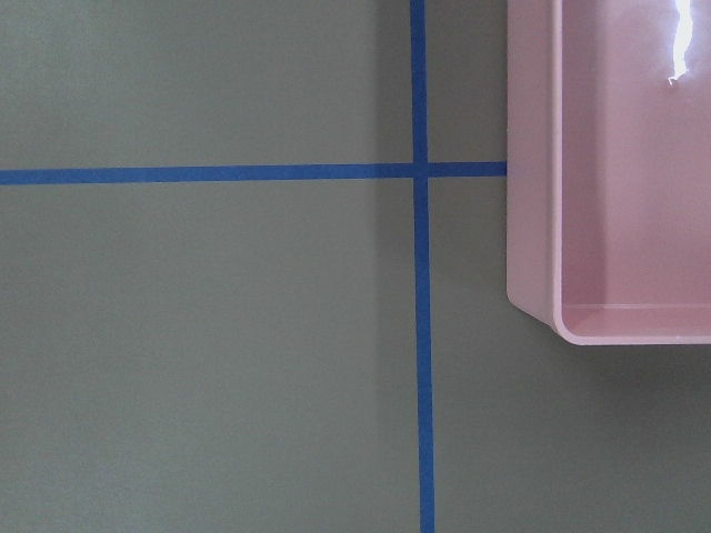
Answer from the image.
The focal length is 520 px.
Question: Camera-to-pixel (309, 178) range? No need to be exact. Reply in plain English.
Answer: About 349 mm.

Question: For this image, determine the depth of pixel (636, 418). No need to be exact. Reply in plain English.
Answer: Pixel (636, 418) sits about 359 mm away.

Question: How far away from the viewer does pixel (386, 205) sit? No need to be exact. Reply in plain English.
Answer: I'd say 351 mm.

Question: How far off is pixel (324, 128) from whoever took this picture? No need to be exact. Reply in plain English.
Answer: Depth: 349 mm.

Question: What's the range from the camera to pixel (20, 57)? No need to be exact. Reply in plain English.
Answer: Pixel (20, 57) sits about 342 mm away.

